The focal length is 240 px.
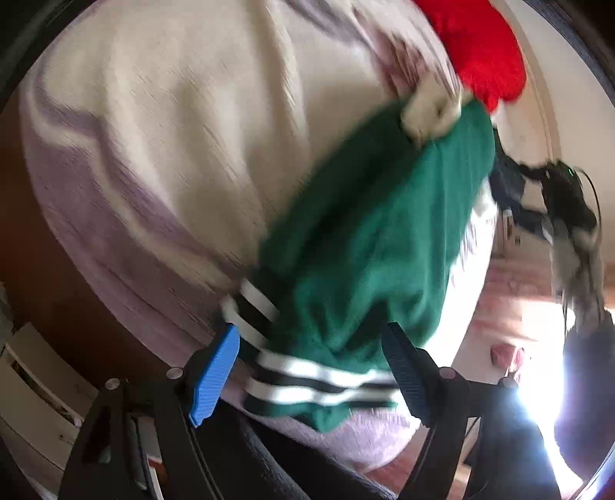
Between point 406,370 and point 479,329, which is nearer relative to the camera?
point 406,370

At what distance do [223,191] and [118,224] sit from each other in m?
0.09

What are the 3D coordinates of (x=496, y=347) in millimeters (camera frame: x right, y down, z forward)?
(1193, 551, 1053)

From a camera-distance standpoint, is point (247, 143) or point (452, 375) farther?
point (247, 143)

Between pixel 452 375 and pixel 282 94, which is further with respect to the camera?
pixel 282 94

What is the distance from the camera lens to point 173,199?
14.1 centimetres

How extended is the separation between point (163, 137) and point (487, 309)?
1808mm

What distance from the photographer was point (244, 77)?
151 millimetres

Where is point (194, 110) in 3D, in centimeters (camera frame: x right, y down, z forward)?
(-8.5, -11.3, 13.6)

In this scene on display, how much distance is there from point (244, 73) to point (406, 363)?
23.4 cm

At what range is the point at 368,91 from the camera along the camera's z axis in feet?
0.76

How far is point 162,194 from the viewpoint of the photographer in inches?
5.33

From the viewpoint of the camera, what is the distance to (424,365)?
3.04 inches

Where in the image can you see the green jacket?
[377,239]

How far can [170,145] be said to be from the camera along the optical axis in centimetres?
13.3

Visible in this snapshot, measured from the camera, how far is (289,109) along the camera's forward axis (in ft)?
0.57

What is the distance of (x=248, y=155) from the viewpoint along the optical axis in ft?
0.55

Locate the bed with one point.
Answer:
(161, 127)

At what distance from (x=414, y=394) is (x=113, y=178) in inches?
8.32
